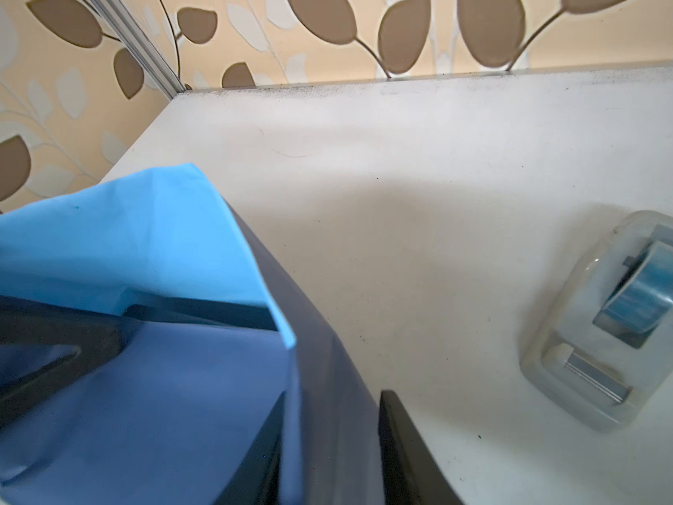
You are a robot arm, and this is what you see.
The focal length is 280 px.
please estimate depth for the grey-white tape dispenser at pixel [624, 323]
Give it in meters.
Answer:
Looks like 0.158 meters.
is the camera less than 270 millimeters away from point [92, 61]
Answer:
No
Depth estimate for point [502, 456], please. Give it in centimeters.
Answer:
Point [502, 456] sits about 17.9 centimeters away.
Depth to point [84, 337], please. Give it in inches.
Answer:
About 4.5 inches.
